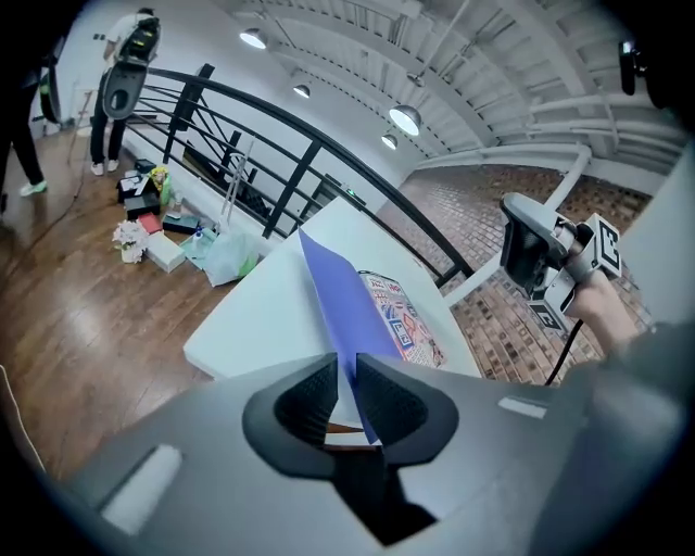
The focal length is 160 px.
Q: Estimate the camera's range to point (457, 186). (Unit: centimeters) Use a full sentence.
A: Seen from the camera, point (457, 186) lies at a depth of 220.7 centimeters.
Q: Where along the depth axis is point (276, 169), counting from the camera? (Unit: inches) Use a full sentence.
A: Looking through the camera, point (276, 169) is about 197.5 inches away.
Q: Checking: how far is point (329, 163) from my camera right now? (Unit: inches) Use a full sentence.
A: Point (329, 163) sits 205.2 inches from the camera.
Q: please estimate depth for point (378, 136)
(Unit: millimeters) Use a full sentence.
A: In camera coordinates, point (378, 136) has a depth of 4412 millimeters.
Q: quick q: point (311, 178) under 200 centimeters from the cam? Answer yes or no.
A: No
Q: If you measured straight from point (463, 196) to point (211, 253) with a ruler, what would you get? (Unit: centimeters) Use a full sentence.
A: A string stretched from point (463, 196) to point (211, 253) would measure 289.2 centimeters.
